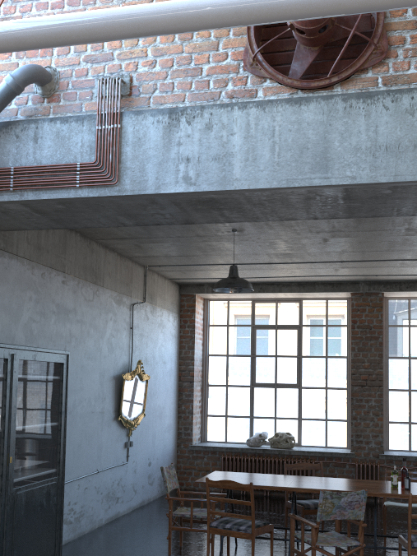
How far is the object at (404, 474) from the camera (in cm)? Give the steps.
Opposite edges: (404, 458), (405, 489)
Real size ≈ 35.5 cm
Size in the image = √((405 − 404)² + (489 − 458)²) = 31 px
Focal length ≈ 730 px
Distance = focal length × real size ÷ size in the image = 730 × 35.5 ÷ 31 = 836.0 cm
